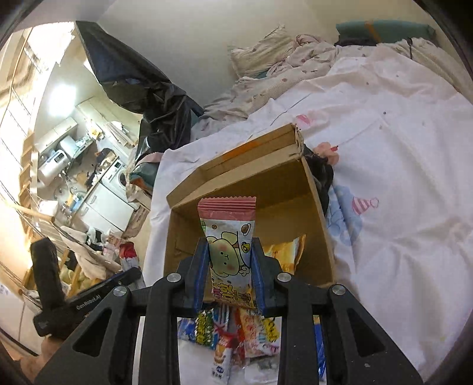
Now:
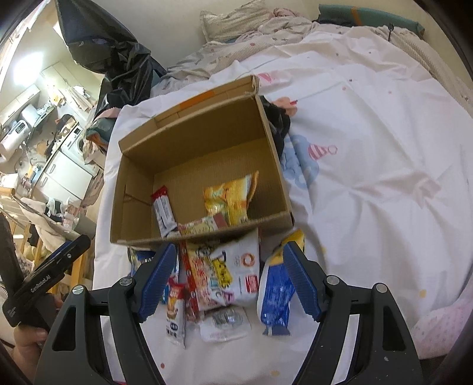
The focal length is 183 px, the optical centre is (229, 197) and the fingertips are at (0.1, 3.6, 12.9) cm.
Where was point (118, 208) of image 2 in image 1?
[170, 262]
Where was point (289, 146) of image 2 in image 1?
[334, 199]
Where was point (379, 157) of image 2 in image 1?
[417, 206]
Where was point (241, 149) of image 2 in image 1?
[288, 206]
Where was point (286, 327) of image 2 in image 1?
[323, 375]
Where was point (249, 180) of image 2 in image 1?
[297, 243]
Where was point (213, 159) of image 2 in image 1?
[261, 216]
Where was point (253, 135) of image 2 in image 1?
[299, 191]
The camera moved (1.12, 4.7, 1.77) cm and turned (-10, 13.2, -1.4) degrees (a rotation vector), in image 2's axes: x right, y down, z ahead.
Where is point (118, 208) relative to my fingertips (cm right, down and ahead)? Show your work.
In image 1: (170, 262)
Lens distortion: too large to triangulate
Depth ~ 28.5 cm
Right of the camera ~ -19.9 cm
Down from the camera ~ 2.1 cm
From the fingertips = (right, down, depth) - fingertips = (-19.9, 2.1, 28.5) - (0.1, 3.6, 12.9) = (-20.0, -1.5, 15.6) cm
If I closed now, would that point be between the fingertips? no
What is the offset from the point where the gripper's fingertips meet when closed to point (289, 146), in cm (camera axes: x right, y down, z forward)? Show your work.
In image 1: (334, 199)
Lens distortion: too large to triangulate
Depth ~ 31.6 cm
Right of the camera ~ 11.2 cm
Down from the camera ~ -9.4 cm
From the fingertips = (right, down, depth) - fingertips = (11.2, -9.4, 31.6) - (0.1, 3.6, 12.9) = (11.1, -13.0, 18.7) cm
If I closed now, would that point be between the fingertips? no
